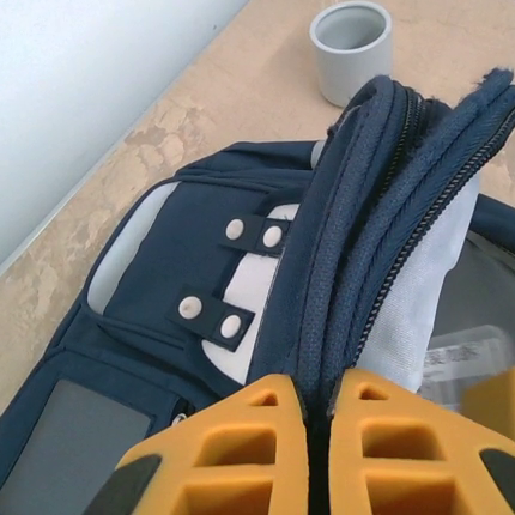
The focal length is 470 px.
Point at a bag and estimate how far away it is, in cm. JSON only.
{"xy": [294, 258], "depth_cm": 10.5}
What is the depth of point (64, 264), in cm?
42.7
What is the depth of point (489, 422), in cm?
17.5
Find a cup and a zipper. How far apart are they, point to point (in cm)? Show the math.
Cup: at (349, 32), depth ≈ 46.1 cm
Zipper: at (492, 144), depth ≈ 10.2 cm
Difference in the image plane ≈ 17.2 cm
Depth difference = 46.1 − 10.2 = 35.9 cm
Total distance = √(difference in the image plane² + depth difference²) = √(17.2² + 35.9²) = 39.8 cm
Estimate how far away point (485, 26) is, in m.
0.504
